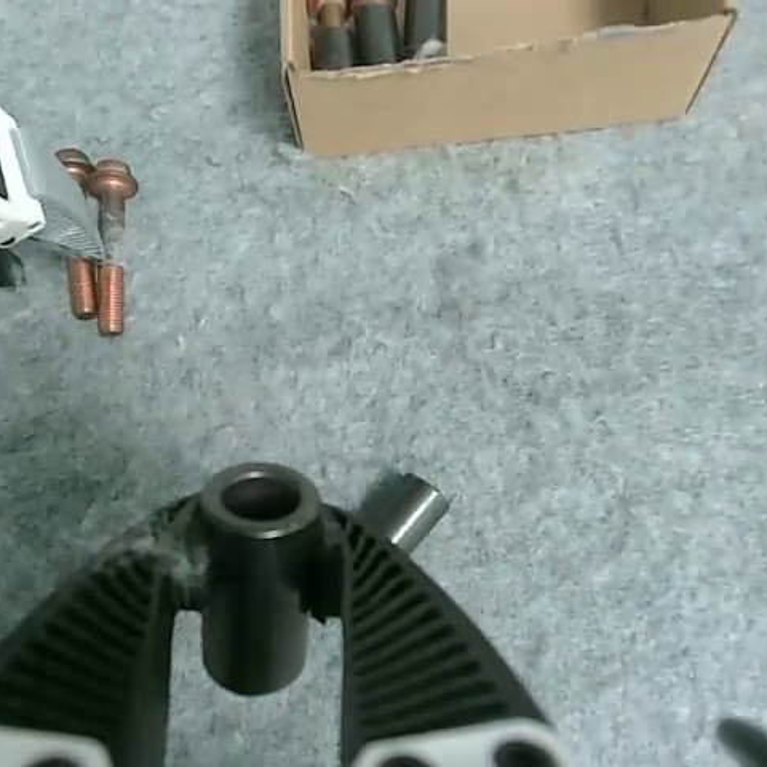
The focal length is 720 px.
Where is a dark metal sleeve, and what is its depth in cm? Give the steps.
Pixel: (261, 507)
Endpoints: (260, 464), (263, 692)
Apparent size = sqrt((263 - 260)^2 + (692 - 464)^2) = 228 px
Real size ≈ 3.9 cm
Depth = focal length * real size / apparent size = 720 * 3.9 / 228 = 12.3 cm
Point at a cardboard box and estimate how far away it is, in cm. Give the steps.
Pixel: (529, 67)
Endpoints: (285, 78), (705, 78)
Apparent size = 705 - 285 = 420 px
Real size ≈ 15.7 cm
Depth = focal length * real size / apparent size = 720 * 15.7 / 420 = 26.9 cm
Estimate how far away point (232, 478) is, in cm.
11.9
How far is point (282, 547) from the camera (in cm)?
10.8
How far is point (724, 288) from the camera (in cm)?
25.6
